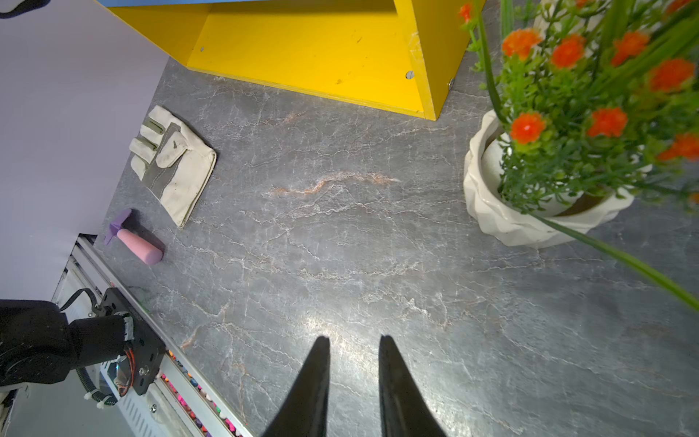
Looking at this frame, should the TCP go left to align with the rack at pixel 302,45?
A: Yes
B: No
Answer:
A: Yes
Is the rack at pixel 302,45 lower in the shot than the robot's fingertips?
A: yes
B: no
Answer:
B: no
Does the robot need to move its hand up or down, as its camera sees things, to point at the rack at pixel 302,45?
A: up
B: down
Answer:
A: up
